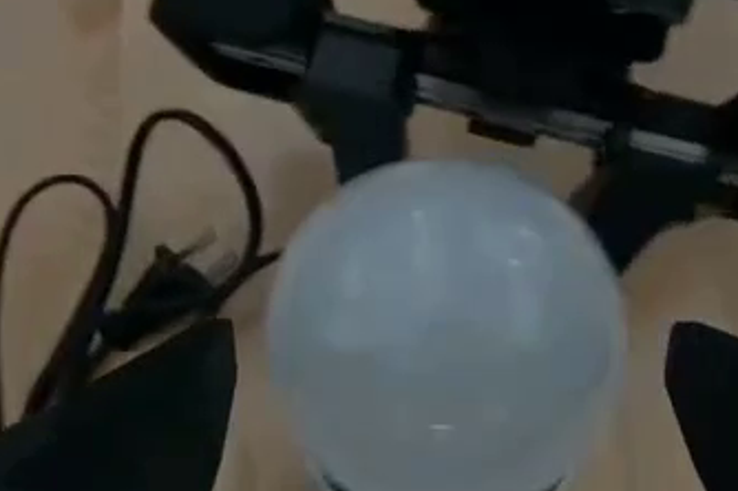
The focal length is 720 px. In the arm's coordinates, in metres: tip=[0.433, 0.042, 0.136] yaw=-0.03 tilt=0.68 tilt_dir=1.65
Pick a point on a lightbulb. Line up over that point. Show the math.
Lightbulb: pixel (443, 352)
Going straight down, the gripper lands at: (452, 345)
Error right in the picture: about -0.001 m
Error up in the picture: about -0.002 m
Picture right, in the arm's axes = (cos(yaw), sin(yaw)) = (cos(-0.03), sin(-0.03)) = (1.000, -0.030)
Picture up, in the arm's axes = (-sin(yaw), cos(yaw)) = (0.030, 1.000)
Move = error right * picture right + error up * picture up = -0.001 * (1.000, -0.030) + (-0.002) * (0.030, 1.000) = (-0.001, -0.002) m
Target = tip + move = (0.433, 0.042) + (-0.001, -0.002) = (0.432, 0.040) m
Distance to move = sqrt((-0.001)^2 + (-0.002)^2) = 0.002 m
Lined up to begin with (within 0.02 m)? 0.002 < 0.02, so yes
